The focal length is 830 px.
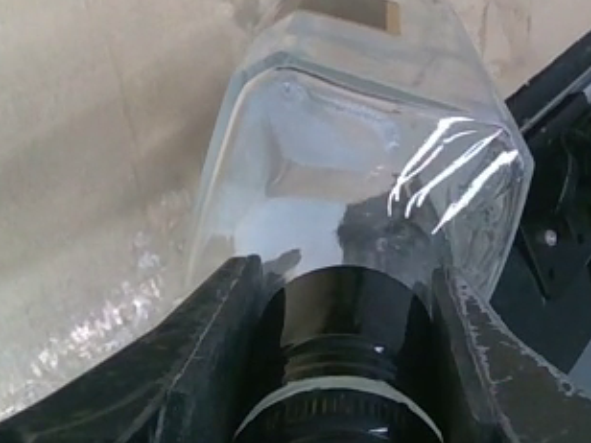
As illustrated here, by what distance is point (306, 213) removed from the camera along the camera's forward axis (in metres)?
0.156

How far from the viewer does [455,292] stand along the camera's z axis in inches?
5.14

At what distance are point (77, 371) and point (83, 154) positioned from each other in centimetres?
7.2

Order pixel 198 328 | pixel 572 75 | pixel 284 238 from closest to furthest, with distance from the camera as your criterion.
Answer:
1. pixel 198 328
2. pixel 284 238
3. pixel 572 75

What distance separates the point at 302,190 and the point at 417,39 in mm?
70

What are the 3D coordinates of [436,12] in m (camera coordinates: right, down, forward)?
(0.042, -0.061, 0.236)

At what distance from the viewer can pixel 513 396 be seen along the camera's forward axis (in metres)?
0.083

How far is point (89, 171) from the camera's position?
0.961 ft

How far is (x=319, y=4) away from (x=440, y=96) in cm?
6.2

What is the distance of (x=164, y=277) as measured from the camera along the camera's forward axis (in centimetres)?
30.9

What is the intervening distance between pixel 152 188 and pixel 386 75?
150 millimetres

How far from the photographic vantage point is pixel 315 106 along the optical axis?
0.555ft

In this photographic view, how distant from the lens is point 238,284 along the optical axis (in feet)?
0.433

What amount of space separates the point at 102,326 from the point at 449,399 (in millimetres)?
224

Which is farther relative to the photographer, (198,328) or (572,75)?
(572,75)

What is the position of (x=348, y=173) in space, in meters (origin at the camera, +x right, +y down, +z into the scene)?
(0.010, -0.009, 0.159)

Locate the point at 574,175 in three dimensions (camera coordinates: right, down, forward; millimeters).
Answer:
(167, -27, 478)

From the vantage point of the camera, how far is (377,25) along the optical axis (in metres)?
0.211

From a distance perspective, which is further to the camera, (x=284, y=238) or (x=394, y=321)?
(x=284, y=238)

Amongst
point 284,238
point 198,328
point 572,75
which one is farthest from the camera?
point 572,75

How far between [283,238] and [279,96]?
0.112 ft

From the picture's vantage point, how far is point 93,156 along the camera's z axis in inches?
11.57
